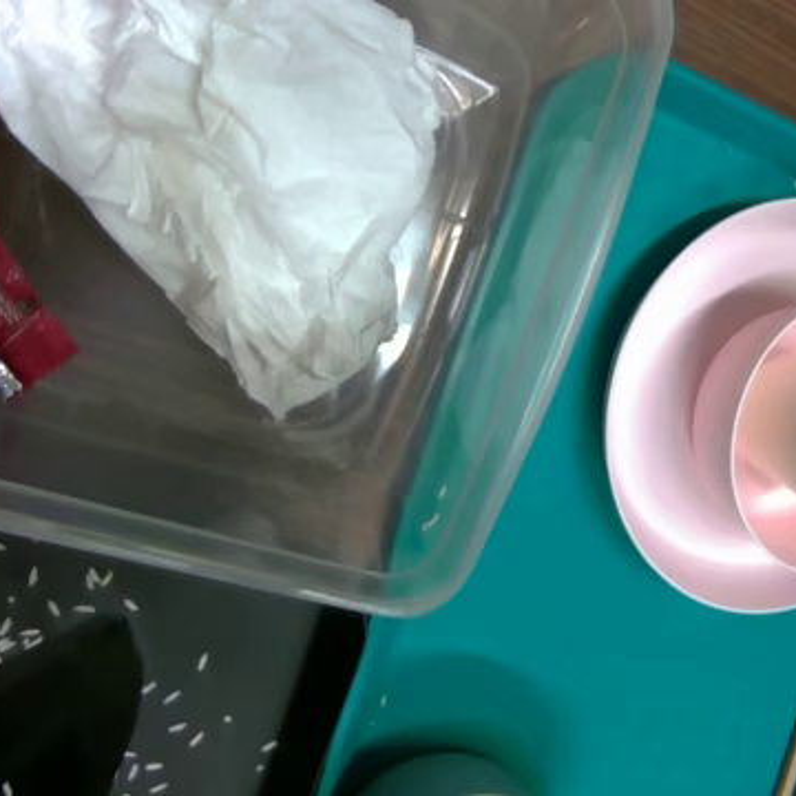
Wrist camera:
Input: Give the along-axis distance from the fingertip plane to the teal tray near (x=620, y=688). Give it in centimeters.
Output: 17.5cm from the fingertips.
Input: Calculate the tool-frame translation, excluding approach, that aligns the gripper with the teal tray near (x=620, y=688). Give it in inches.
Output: The sideways and vertical offset from the gripper's axis to the teal tray near (x=620, y=688) is 2.5in to the right and 7.9in down.
